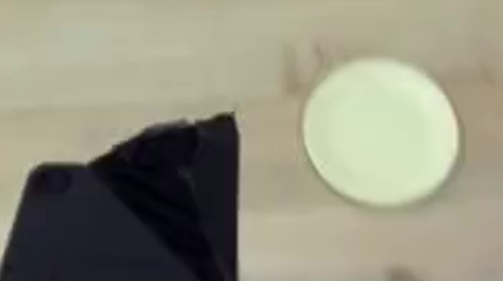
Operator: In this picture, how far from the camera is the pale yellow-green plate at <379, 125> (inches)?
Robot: 22.4 inches
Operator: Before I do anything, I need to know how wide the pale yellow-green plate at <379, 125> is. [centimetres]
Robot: 11.6 centimetres
